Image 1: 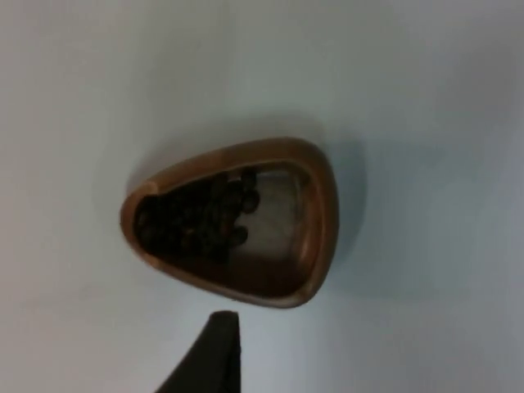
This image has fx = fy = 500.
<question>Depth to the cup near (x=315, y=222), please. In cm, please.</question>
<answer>22.0cm.</answer>
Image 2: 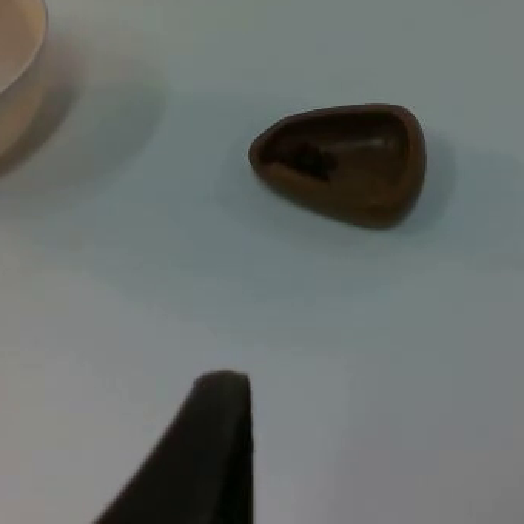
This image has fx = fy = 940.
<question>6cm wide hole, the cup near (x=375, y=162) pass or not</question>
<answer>No</answer>
